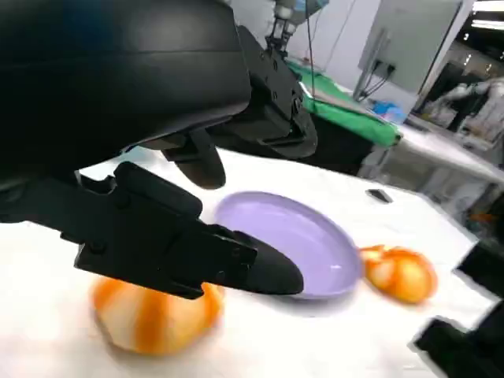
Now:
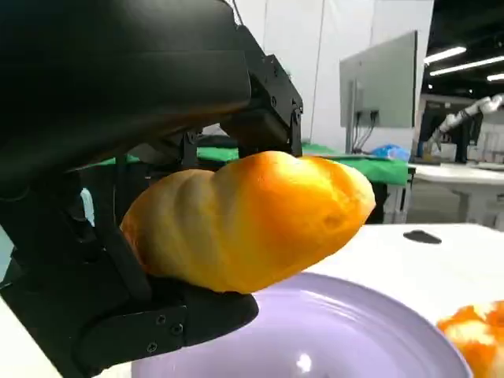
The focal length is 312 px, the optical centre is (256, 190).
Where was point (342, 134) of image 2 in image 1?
[357, 75]
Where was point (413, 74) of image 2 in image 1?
[440, 41]
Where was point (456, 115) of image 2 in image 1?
[467, 86]
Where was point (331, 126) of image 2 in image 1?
[348, 61]
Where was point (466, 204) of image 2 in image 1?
[430, 175]
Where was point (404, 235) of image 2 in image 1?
[366, 191]
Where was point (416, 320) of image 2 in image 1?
[348, 245]
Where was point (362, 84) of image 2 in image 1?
[391, 35]
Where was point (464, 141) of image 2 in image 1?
[464, 111]
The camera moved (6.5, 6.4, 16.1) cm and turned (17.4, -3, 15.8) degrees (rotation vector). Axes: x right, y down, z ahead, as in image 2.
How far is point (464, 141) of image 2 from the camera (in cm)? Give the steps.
In image 1: (464, 111)
Lens distortion: small
With the camera's turn undone = (464, 111) rotated by (-17.4, 3, -15.8) degrees = (459, 151)
Disparity in y = 151 - 141 = 10 px
Pixels from centre = 151 - 190 = -39 px
Depth = (focal length * move down - pixels from centre * move ahead) / disparity = (312 * 6.4 - (-39) * 16.1) / 10 = (1996.8 - (-627.9)) / 10 = 2624.7 / 10 = 262.5 cm
